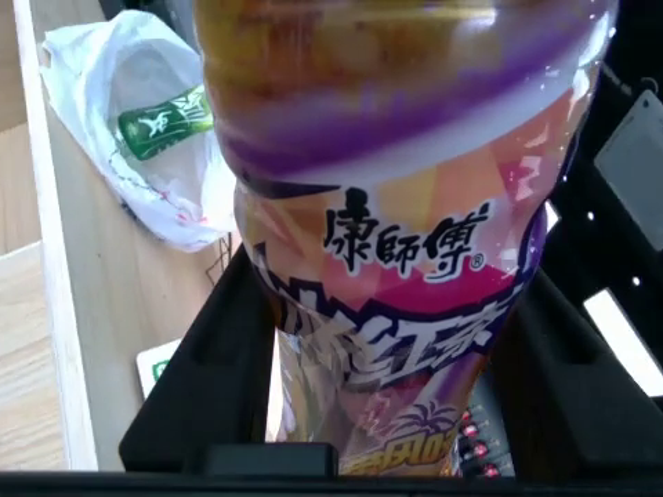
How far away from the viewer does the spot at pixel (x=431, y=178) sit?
About 0.065 m from the camera.
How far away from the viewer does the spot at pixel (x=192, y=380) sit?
About 0.078 m from the camera.
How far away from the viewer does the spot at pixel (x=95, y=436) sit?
About 0.337 m from the camera.
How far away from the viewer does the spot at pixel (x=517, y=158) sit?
About 0.064 m from the camera.
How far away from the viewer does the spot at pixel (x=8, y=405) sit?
About 0.349 m from the camera.
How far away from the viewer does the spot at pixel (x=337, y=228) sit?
About 0.072 m from the camera.
